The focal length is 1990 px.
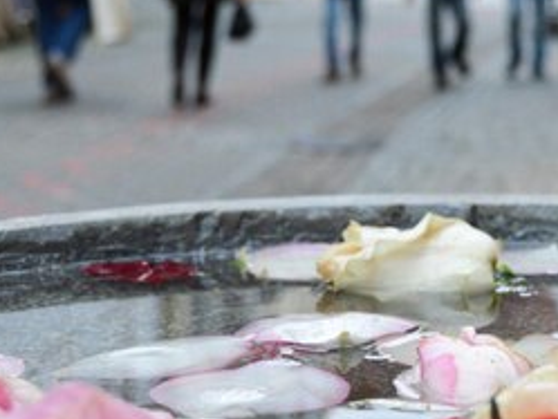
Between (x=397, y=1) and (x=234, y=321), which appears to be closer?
(x=234, y=321)

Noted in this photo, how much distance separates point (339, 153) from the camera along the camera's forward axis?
38.0 feet

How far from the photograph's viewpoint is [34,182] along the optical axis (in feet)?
33.7

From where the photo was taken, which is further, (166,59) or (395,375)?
(166,59)

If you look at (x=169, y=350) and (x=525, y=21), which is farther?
(x=525, y=21)

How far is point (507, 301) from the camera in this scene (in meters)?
2.53

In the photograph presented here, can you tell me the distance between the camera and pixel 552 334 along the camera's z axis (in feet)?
7.49

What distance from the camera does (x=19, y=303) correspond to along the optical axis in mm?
2614

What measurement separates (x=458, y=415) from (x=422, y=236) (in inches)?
25.3

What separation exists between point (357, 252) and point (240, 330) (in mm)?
216

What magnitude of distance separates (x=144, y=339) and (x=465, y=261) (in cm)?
42

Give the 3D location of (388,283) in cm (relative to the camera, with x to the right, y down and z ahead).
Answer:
(14, 9, 251)

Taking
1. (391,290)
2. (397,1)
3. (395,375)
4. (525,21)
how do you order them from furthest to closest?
(397,1) > (525,21) > (391,290) > (395,375)

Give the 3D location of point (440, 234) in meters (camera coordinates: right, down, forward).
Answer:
(0.20, 0.03, 2.52)

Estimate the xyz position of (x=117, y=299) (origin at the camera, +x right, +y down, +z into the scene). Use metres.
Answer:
(-0.21, 0.12, 2.65)

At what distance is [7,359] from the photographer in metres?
2.24

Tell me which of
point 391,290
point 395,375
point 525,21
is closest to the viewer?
point 395,375

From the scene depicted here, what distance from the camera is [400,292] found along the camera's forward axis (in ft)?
8.25

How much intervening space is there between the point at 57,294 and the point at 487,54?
20.1 metres

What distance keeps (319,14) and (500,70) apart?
13.7 m

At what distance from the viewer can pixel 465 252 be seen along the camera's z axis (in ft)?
8.22

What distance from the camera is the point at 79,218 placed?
285cm

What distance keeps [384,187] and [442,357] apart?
7.56 meters
